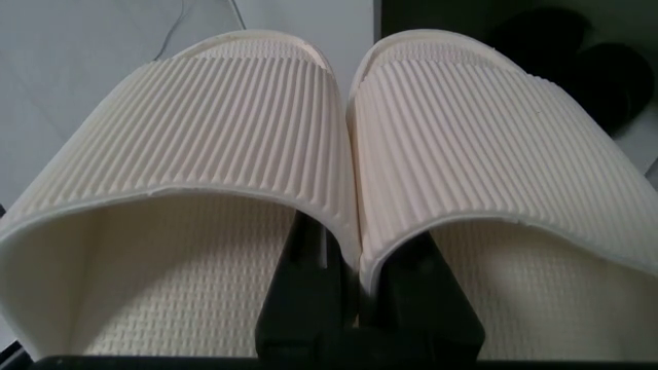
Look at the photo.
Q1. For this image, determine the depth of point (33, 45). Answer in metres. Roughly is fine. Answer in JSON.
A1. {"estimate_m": 1.3}

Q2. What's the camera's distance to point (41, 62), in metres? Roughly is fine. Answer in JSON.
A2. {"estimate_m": 1.3}

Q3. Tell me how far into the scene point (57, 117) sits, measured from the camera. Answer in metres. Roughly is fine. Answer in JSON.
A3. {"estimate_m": 1.2}

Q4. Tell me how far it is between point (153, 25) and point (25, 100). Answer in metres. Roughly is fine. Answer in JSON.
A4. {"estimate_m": 0.5}

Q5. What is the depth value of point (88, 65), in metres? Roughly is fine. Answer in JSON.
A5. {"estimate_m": 1.2}

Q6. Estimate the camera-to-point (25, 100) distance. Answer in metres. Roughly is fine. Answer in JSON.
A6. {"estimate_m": 1.2}

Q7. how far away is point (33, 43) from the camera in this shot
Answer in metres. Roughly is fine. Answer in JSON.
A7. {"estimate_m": 1.3}

